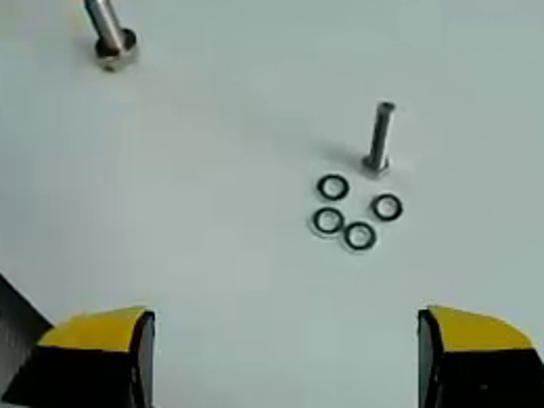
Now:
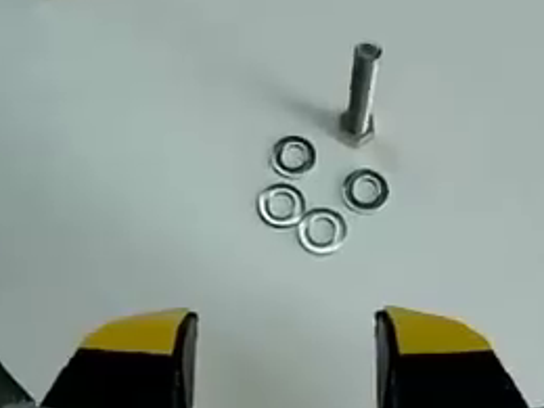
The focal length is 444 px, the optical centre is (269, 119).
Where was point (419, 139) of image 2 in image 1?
[421, 170]
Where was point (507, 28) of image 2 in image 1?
[481, 85]
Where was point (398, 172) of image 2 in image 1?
[410, 194]
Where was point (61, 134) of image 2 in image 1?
[144, 182]
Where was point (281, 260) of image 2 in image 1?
[329, 260]
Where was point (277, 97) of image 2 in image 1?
[312, 145]
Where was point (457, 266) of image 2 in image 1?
[458, 256]
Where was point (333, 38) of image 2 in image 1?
[352, 103]
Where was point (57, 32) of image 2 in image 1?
[128, 103]
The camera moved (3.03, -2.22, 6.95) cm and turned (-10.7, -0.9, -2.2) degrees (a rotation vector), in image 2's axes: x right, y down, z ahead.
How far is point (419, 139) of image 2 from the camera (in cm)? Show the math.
In image 1: (421, 170)
Lens distortion: too large to triangulate
Depth by eye ≈ 19.1 cm
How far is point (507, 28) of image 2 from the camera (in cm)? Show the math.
In image 1: (481, 85)
Lens distortion: too large to triangulate
Depth by eye ≈ 21.4 cm
